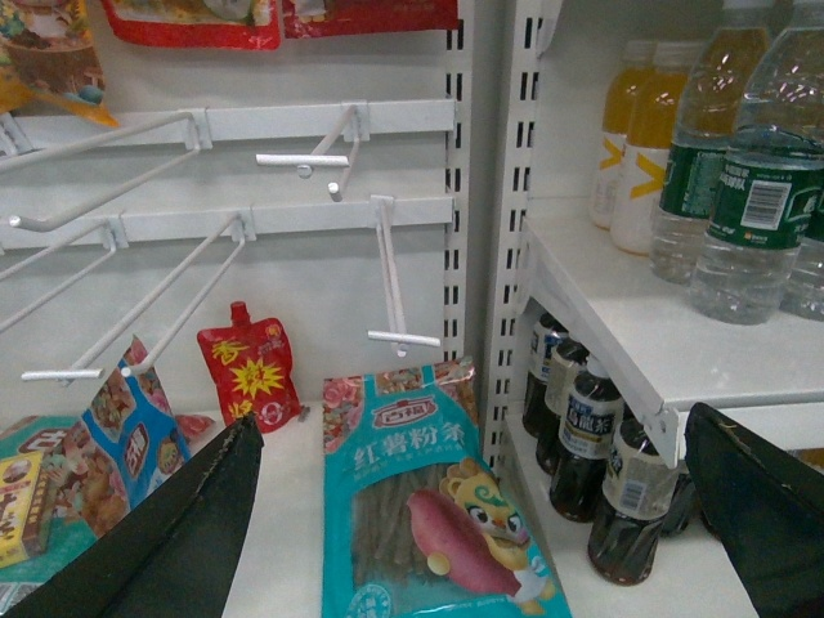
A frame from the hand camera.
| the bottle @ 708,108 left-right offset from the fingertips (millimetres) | right by 206 |
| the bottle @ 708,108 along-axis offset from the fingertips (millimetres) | 334 |
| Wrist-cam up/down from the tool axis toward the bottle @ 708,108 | up |
